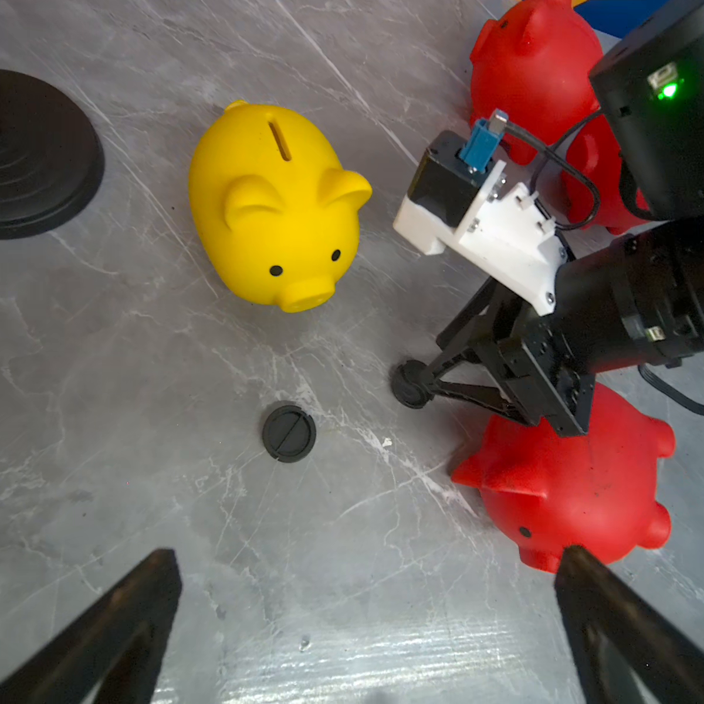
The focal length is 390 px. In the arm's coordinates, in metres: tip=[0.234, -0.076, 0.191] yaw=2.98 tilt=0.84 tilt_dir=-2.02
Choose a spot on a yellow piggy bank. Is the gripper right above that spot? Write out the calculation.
Yellow piggy bank: at (277, 207)
Where the gripper would land: (288, 519)
Gap right in the image ≈ -0.028 m
Gap up in the image ≈ 0.144 m
Image right, in the arm's axes = (cos(yaw), sin(yaw)) = (cos(2.98), sin(2.98)) = (-0.987, 0.161)
Image up, in the arm's axes = (-sin(yaw), cos(yaw)) = (-0.161, -0.987)
Move = gap right * image right + gap up * image up = -0.028 * (-0.987, 0.161) + 0.144 * (-0.161, -0.987) = (0.004, -0.147) m
Goal = tip + move = (0.234, -0.076) + (0.004, -0.147) = (0.238, -0.223) m
Distance to move = sqrt(0.004^2 + (-0.147)^2) = 0.147 m
Lined up (within 0.02 m)? 0.147 >= 0.02, so no
